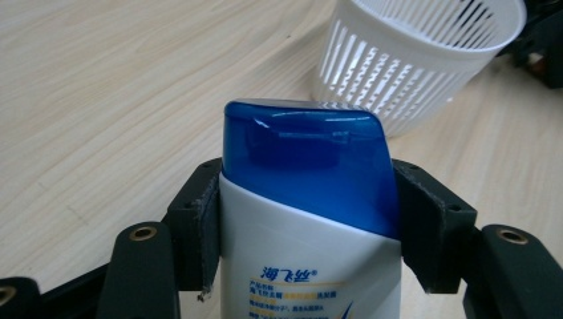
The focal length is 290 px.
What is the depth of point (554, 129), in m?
0.311
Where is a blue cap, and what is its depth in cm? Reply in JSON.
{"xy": [306, 153], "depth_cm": 7.6}
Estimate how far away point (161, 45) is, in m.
0.269
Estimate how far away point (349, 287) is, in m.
0.078
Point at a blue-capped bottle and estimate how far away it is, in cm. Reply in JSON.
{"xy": [311, 243], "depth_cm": 7.4}
